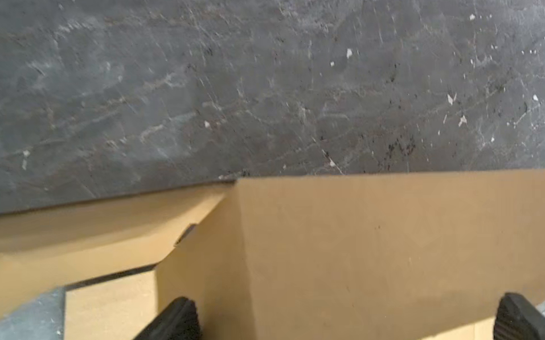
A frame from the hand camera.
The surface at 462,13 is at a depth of 299 millimetres.
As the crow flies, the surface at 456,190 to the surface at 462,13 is 246 millimetres.
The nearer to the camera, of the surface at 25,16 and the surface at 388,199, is the surface at 388,199.
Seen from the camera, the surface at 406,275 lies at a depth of 103 millimetres.
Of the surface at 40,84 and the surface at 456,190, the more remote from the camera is the surface at 40,84.
